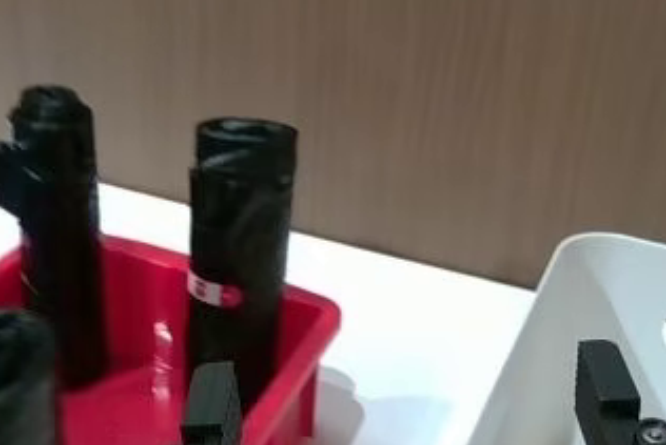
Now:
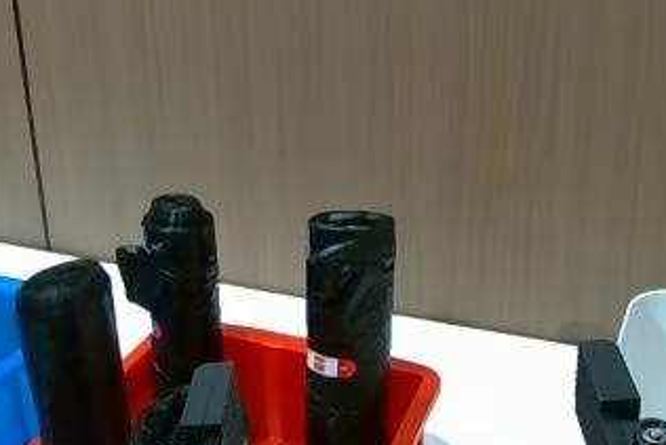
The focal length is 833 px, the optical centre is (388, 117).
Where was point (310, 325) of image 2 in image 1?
[193, 244]
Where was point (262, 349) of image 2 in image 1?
[148, 265]
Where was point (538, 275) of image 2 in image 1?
[473, 205]
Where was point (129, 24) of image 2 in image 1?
out of view
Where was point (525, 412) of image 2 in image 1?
[443, 351]
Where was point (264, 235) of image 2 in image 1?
[182, 141]
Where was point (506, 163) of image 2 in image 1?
[447, 80]
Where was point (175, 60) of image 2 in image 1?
out of view
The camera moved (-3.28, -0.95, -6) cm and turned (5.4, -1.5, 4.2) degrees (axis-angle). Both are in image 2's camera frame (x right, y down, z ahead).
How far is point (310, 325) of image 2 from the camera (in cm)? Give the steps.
Same point in image 1: (193, 244)
Lens distortion: small
With the camera's turn undone = (193, 244) rotated by (-5.4, 1.5, -4.2) degrees = (225, 338)
Disparity in x = 225 - 310 = -85 px
Pixels from centre = 225 - 388 = -163 px
Depth = (focal length * move right - pixels from centre * move ahead) / disparity = (833 * (-3.28) - (-163) * (-6)) / (-85) = (-2732.24 - 978) / (-85) = -3710.24 / (-85) = 43.6 cm
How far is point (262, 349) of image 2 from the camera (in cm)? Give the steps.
Same point in image 1: (148, 265)
Lens distortion: small
With the camera's turn undone = (148, 265) rotated by (-5.4, 1.5, -4.2) degrees = (181, 363)
Disparity in x = 181 - 262 = -81 px
Pixels from centre = 181 - 388 = -207 px
Depth = (focal length * move right - pixels from centre * move ahead) / disparity = (833 * (-3.28) - (-207) * (-6)) / (-81) = (-2732.24 - 1242) / (-81) = -3974.24 / (-81) = 49.1 cm
